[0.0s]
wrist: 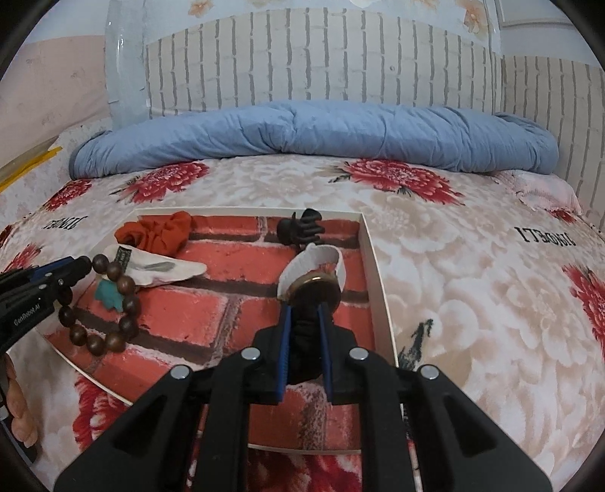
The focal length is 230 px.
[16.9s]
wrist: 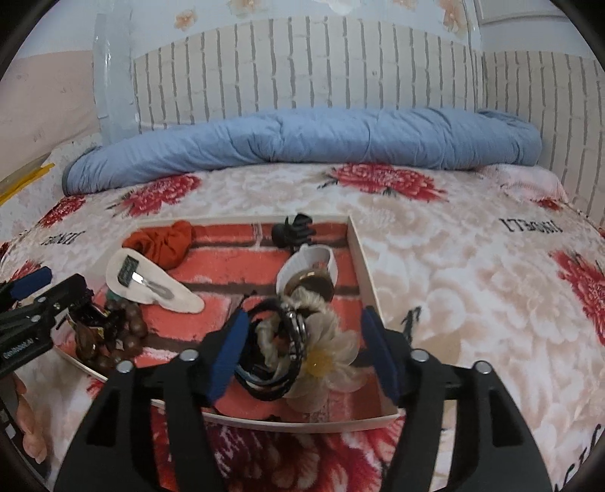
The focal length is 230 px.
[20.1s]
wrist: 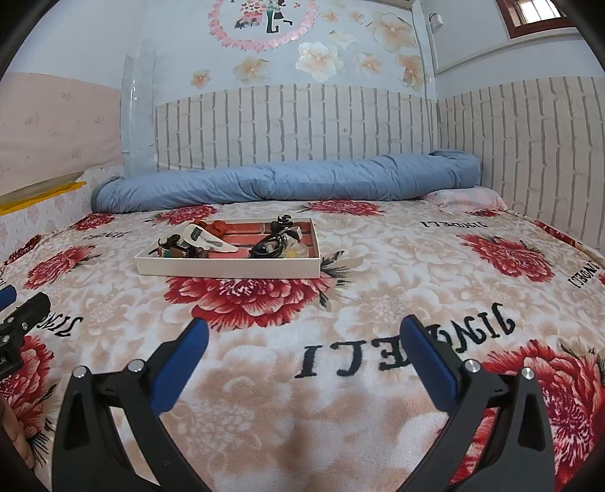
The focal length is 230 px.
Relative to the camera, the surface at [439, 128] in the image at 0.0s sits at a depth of 525 mm.
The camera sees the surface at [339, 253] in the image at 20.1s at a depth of 446 mm.
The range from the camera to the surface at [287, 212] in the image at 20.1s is 748 mm.
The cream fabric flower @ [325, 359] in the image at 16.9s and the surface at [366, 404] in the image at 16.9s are 47 mm apart.
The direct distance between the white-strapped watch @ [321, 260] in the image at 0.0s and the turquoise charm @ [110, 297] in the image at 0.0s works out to 212 mm.
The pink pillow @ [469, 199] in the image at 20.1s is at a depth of 791 mm.
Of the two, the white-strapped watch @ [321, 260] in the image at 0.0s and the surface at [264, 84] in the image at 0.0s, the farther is the surface at [264, 84] in the image at 0.0s.
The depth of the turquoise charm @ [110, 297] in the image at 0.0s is 160 mm.
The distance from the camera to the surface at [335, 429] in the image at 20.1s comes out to 130 mm.
